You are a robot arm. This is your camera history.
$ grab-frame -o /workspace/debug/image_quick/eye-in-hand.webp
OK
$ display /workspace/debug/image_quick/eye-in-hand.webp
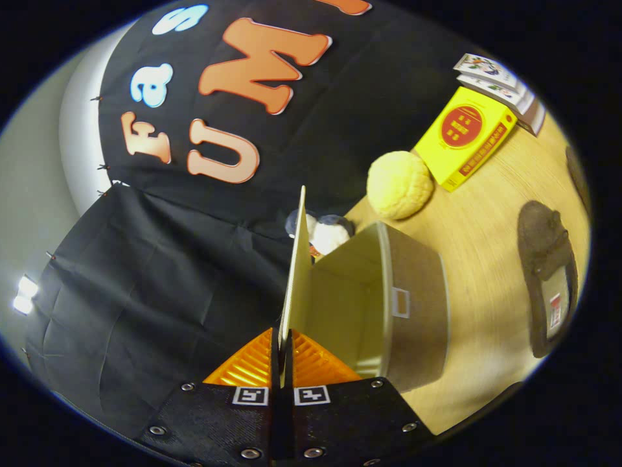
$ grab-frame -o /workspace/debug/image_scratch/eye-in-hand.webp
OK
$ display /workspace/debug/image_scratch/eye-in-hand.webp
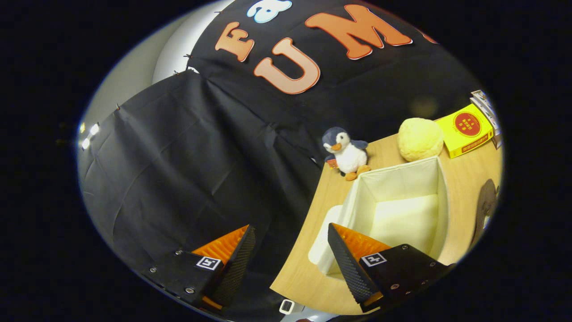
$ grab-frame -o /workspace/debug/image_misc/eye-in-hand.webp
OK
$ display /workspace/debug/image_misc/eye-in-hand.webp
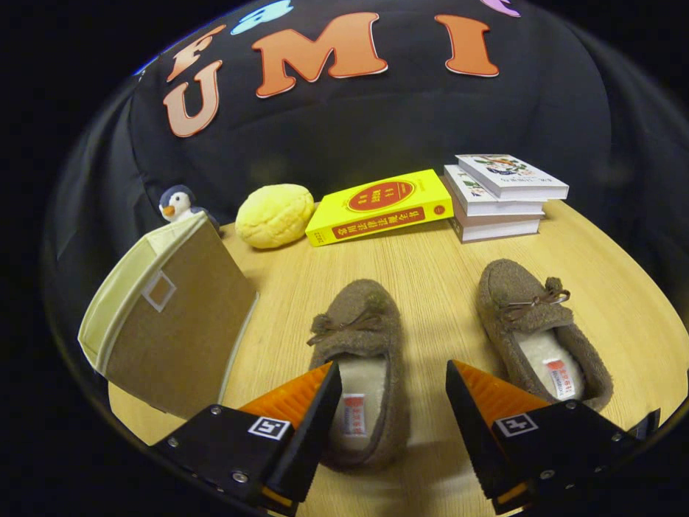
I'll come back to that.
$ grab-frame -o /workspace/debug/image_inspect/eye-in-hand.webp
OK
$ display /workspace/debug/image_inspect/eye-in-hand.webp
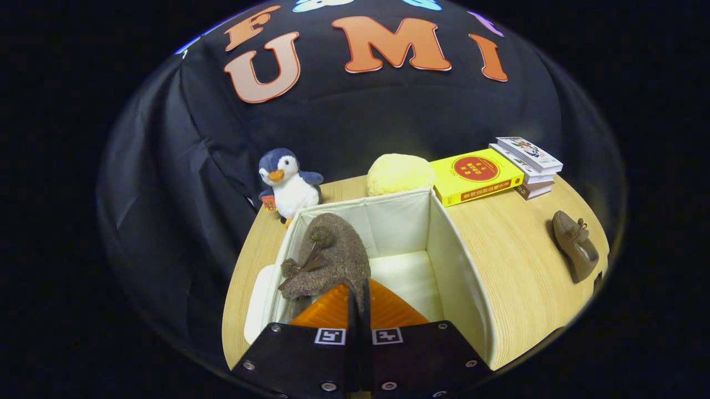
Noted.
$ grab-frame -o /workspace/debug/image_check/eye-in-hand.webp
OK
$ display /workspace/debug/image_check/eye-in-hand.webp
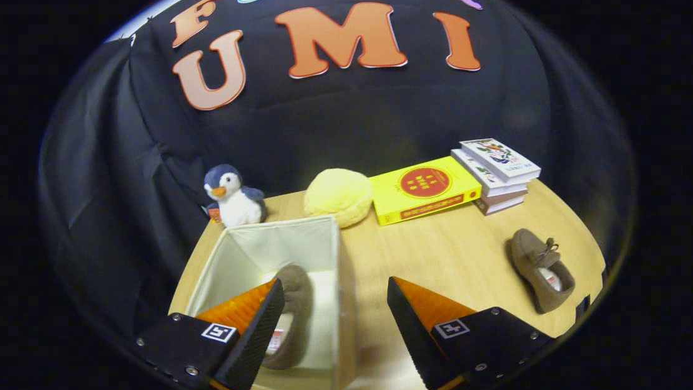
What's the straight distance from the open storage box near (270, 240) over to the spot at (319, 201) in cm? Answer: roughly 15.3 cm
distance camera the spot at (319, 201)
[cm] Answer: roughly 43.8 cm
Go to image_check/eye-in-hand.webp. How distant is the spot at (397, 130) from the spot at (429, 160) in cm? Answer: roughly 18.4 cm
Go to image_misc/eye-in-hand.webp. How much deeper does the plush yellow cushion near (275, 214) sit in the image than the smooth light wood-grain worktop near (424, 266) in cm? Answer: roughly 9.0 cm
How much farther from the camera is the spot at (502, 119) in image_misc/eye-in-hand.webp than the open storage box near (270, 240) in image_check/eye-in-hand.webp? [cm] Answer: 15.0 cm
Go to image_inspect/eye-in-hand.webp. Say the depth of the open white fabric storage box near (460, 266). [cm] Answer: roughly 15.7 cm
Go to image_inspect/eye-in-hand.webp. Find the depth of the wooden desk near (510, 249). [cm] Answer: roughly 27.4 cm
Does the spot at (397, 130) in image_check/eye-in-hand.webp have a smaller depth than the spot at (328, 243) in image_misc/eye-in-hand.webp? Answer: no
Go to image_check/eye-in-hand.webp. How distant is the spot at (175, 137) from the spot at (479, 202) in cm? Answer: roughly 108.9 cm
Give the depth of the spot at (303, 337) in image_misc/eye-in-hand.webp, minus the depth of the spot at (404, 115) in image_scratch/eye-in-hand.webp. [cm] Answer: -18.4 cm
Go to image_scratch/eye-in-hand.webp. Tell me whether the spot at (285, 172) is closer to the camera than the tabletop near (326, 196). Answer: no
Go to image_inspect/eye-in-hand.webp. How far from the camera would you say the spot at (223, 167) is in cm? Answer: roughly 61.8 cm
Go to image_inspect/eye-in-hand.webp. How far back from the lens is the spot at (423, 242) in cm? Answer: roughly 30.5 cm
